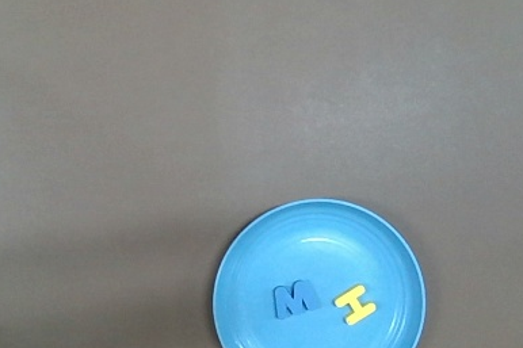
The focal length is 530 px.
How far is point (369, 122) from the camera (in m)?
0.499
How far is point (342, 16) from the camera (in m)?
0.494
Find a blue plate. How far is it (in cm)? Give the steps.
Pixel: (319, 298)
Edges: (213, 303), (424, 303)
Span in the image = 424 - 213 = 211 px
Physical span ≈ 19.6 cm
Depth = focal length * physical span / span in the image = 530 * 19.6 / 211 = 49.2 cm
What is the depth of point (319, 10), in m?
0.494
